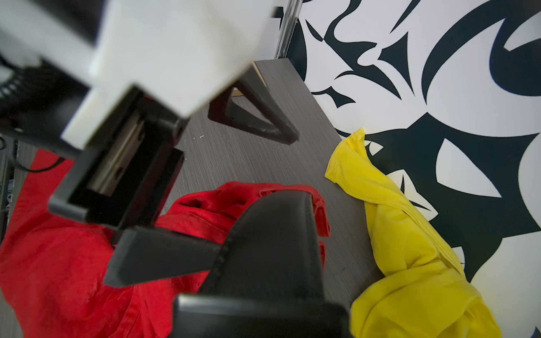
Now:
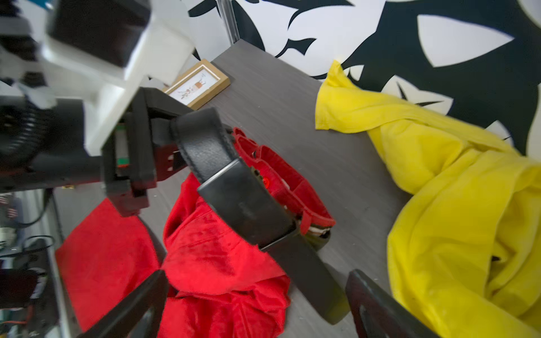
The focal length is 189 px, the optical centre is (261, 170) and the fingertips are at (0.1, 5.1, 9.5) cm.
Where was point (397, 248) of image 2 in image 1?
[356, 317]
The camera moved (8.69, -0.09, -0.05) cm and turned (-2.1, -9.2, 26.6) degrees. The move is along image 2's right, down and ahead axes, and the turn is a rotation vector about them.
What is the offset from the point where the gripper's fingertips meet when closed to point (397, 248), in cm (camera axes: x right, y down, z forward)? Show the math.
In image 1: (356, 317)
Lens distortion: small
Corrected for the turn = (356, 317) rotated by (2.1, 9.2, -26.6) degrees = (457, 254)
Shift in x = 457 − 397 = 60 px
Pixels from centre = 457 − 261 = 196 px
Depth = (focal length × move right − pixels from centre × move ahead) ÷ shift = (189 × 8.69 − 196 × (-0.05)) ÷ 60 = (1642.41 − (-9.8)) ÷ 60 = 1652.21 ÷ 60 = 27.5 cm
Right of the camera ≈ 19.8 cm
Down from the camera ≈ 10.6 cm
Offset = (right, down, depth) − fingertips = (19.8, 10.6, 27.5) − (0.1, 5.1, 9.5) = (19.7, 5.5, 18.0) cm
Between the fingers? no
